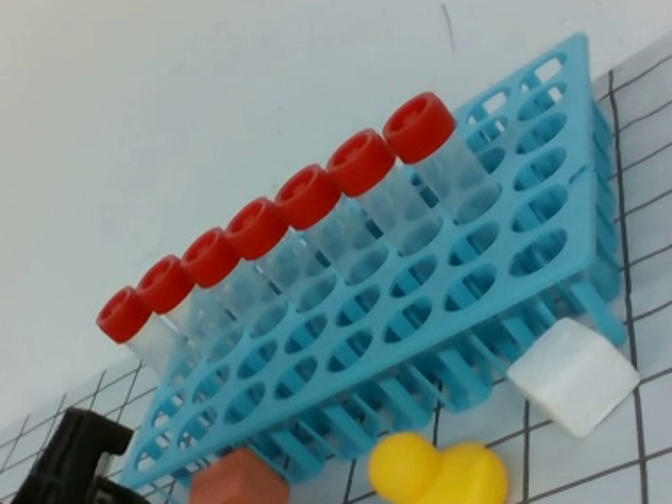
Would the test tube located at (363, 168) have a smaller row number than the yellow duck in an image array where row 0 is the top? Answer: yes
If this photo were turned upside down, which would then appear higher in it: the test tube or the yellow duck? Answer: the yellow duck
